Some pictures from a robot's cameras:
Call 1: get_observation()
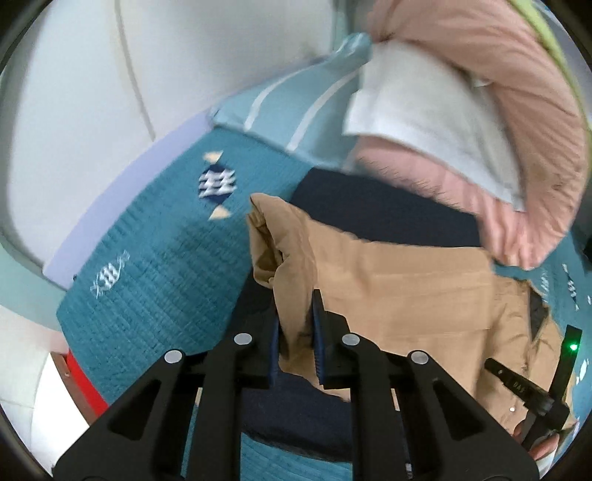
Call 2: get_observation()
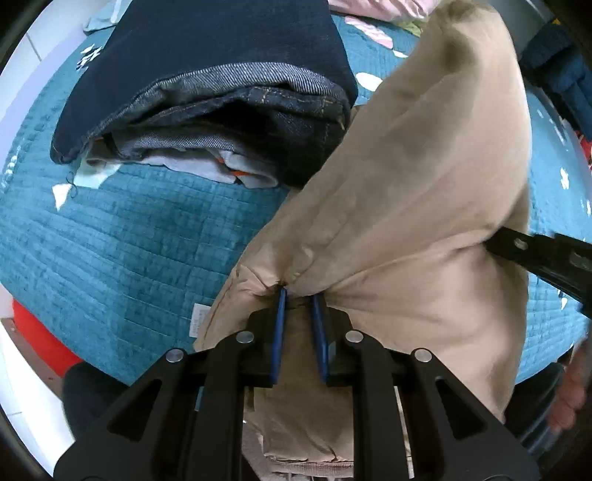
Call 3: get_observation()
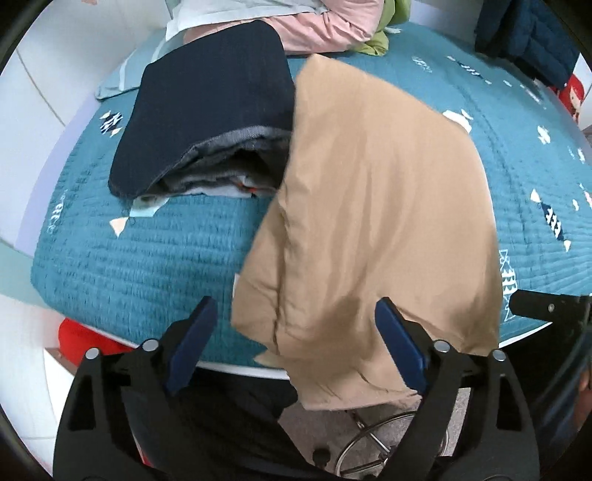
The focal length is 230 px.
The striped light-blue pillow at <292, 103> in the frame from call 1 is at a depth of 36.5 centimetres.
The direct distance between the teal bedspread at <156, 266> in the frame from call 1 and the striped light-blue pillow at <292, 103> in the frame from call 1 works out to 36.0 centimetres.
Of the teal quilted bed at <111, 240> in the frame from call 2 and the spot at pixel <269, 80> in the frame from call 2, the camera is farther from the teal quilted bed at <111, 240> in the frame from call 2.
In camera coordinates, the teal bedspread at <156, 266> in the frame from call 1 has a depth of 28.5 centimetres.
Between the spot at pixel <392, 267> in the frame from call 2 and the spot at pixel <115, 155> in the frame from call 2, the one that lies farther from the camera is the spot at pixel <115, 155> in the frame from call 2.
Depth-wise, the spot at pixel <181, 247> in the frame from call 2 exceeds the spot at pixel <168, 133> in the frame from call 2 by 2.4 centimetres.
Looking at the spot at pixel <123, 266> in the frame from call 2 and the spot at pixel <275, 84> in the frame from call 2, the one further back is the spot at pixel <123, 266> in the frame from call 2.
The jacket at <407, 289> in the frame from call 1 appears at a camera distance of 18.3 centimetres.
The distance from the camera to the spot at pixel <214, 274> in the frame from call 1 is 28.6 centimetres.
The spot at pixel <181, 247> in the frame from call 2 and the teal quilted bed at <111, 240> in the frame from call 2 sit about 6.7 centimetres from each other.
